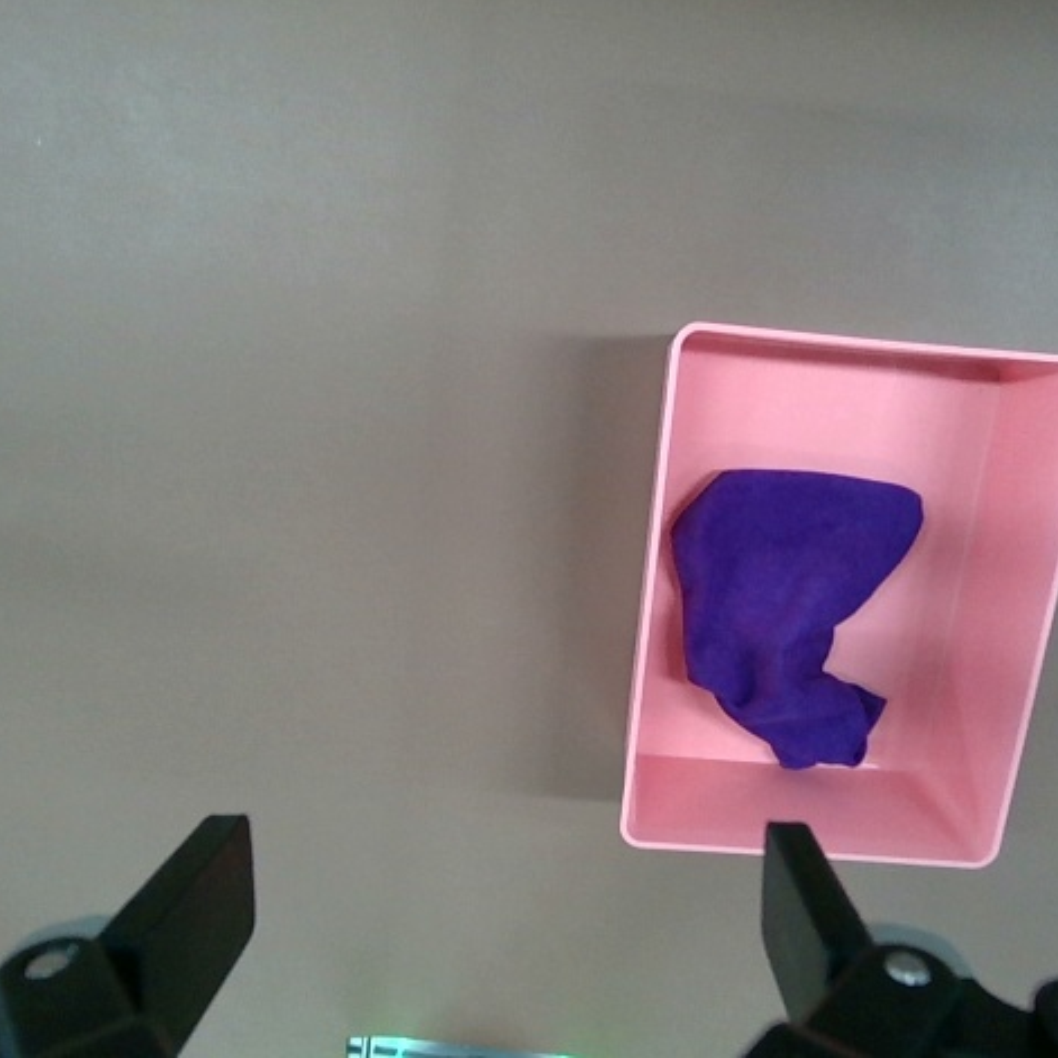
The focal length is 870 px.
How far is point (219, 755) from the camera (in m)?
0.63
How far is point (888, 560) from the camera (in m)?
0.57
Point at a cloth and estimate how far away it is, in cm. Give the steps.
Pixel: (780, 551)
Endpoints: (754, 732), (807, 473)
Span in pixels = √((807 − 754)² + (732 − 473)²) = 264 px
Actual span ≈ 17.7 cm
Depth = focal length × actual span ÷ span in pixels = 870 × 17.7 ÷ 264 = 58.3 cm
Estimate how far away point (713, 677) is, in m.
0.58
